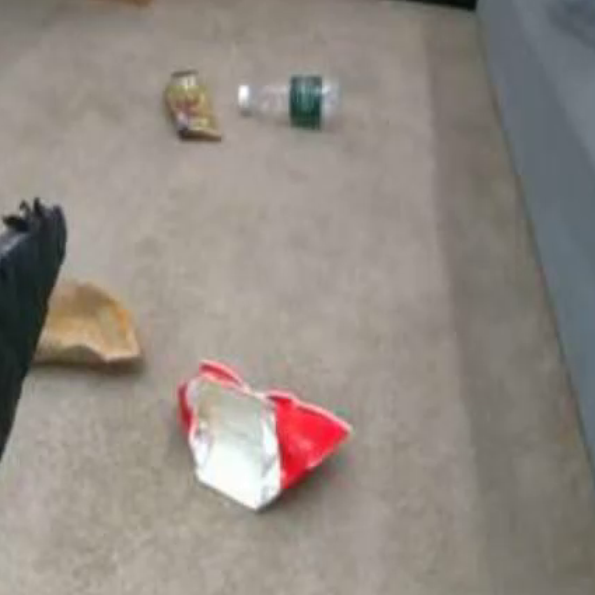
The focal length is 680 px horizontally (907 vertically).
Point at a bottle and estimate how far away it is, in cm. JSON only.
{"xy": [310, 100], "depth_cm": 113.5}
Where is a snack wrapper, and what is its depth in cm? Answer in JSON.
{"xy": [254, 438], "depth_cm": 57.6}
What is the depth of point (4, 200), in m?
0.912
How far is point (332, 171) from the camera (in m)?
1.052
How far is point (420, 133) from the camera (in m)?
1.186
